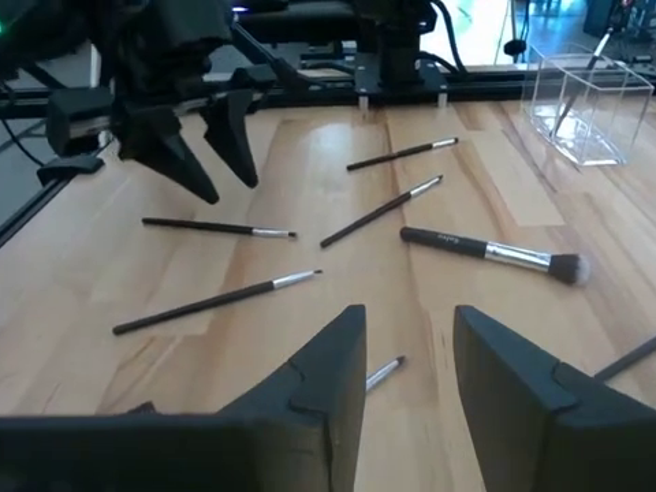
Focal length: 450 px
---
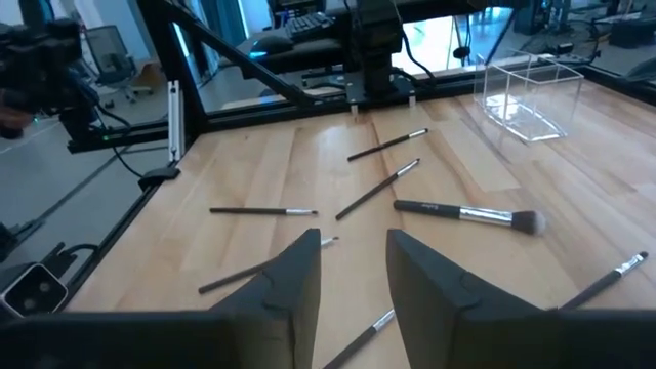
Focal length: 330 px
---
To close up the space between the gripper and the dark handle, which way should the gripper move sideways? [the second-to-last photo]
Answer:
right
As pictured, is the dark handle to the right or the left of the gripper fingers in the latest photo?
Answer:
right
